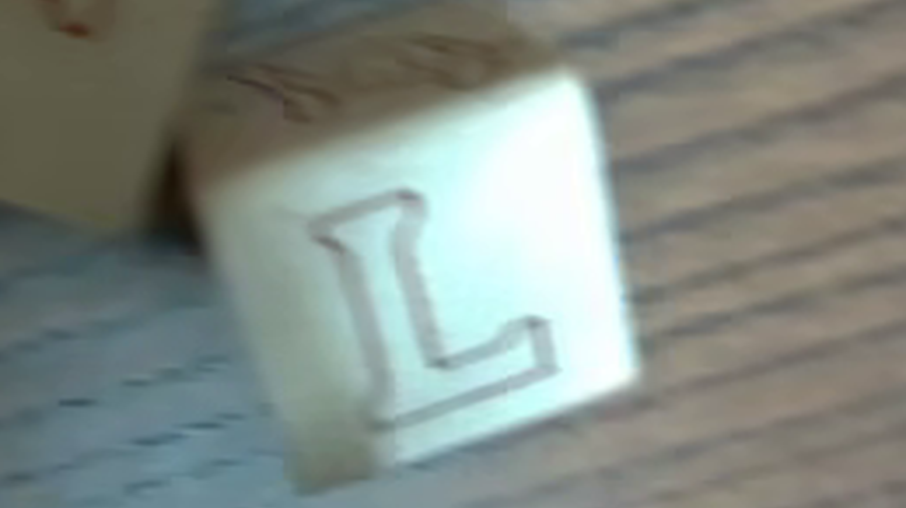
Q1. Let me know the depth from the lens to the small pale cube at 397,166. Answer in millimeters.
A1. It's about 84 millimeters away.

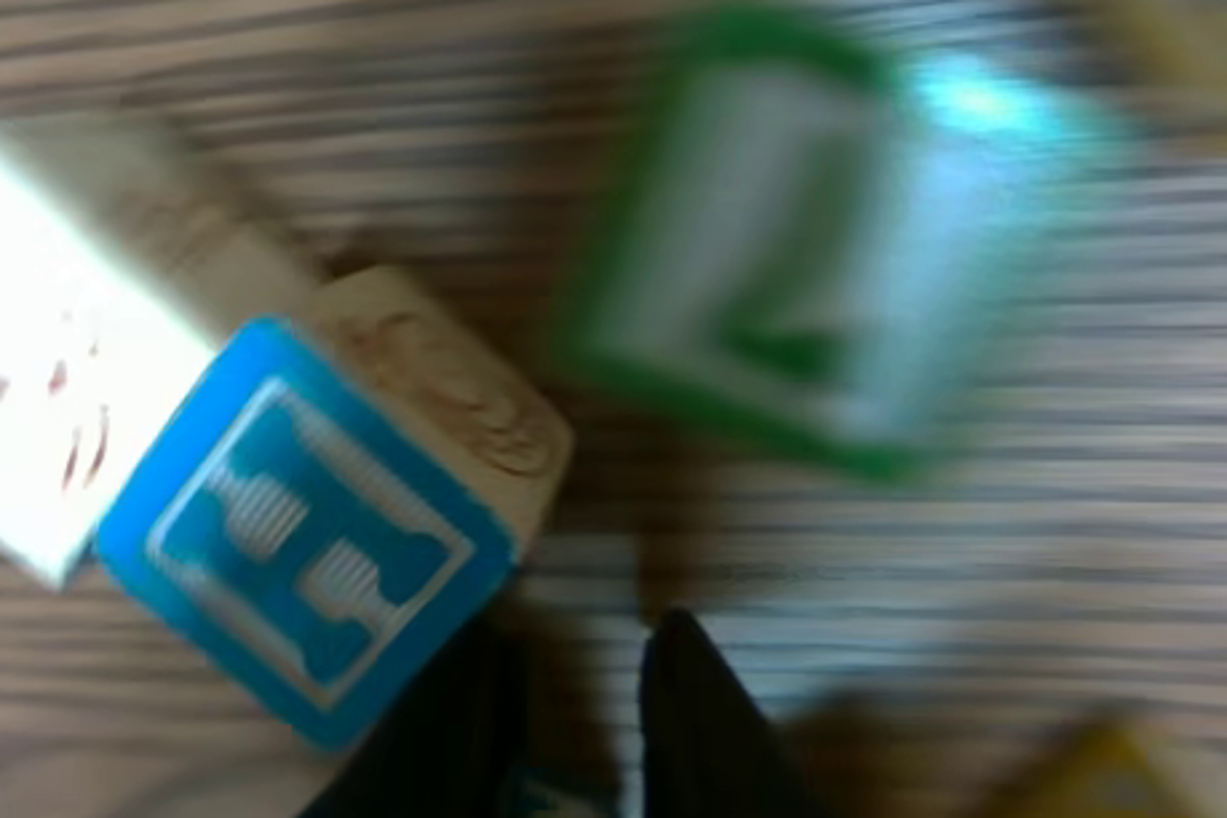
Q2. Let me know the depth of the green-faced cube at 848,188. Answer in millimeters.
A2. It's about 90 millimeters away.

